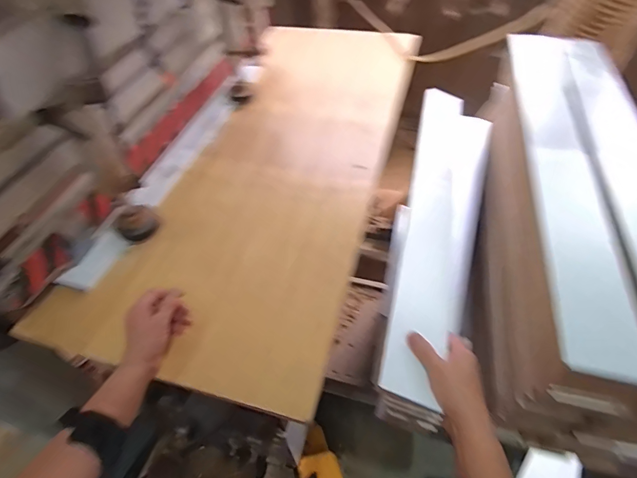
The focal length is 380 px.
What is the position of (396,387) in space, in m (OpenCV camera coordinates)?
(0.086, 0.165, 0.432)

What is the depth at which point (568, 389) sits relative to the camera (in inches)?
16.65

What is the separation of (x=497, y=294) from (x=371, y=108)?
0.52 metres

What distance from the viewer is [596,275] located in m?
0.45

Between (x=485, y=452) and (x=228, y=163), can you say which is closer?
(x=485, y=452)

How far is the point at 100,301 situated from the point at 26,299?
100mm

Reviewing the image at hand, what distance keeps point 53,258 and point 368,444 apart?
1.13 m

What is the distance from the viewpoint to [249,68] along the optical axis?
1034 mm

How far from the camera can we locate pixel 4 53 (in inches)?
15.77

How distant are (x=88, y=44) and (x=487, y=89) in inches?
34.54

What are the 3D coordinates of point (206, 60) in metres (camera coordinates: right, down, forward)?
(-0.278, -0.444, 0.934)

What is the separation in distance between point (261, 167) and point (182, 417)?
0.75 metres

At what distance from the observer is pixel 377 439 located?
1301mm

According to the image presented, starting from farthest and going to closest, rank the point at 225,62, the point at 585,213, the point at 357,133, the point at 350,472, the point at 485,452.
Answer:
1. the point at 350,472
2. the point at 225,62
3. the point at 357,133
4. the point at 585,213
5. the point at 485,452

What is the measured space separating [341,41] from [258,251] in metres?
0.81

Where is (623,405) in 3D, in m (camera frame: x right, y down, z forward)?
(0.318, 0.173, 0.410)

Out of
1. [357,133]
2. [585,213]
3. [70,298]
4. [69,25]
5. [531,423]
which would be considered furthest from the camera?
[357,133]

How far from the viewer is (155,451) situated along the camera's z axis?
107.7cm

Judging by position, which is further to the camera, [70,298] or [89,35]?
[70,298]

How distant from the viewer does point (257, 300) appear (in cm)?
61.5

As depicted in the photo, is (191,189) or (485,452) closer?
(485,452)

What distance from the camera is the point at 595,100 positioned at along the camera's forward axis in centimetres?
67.9

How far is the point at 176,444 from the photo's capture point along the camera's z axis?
1067mm
